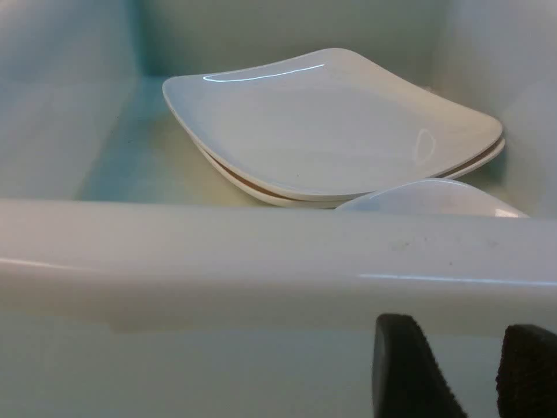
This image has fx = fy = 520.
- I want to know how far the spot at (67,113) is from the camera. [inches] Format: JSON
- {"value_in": 15.0}
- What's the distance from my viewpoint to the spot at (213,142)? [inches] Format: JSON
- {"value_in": 16.2}
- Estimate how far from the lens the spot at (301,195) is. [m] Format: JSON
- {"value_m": 0.343}
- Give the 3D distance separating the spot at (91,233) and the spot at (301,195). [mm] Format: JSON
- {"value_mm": 218}
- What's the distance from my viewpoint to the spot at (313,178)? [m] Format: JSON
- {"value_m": 0.396}
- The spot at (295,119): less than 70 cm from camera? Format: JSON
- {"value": true}
